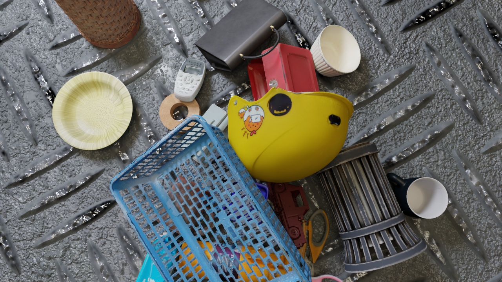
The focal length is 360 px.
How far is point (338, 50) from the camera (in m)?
0.79
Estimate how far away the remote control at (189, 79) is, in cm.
83.5
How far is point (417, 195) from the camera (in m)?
0.73
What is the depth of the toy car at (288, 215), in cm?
76.8
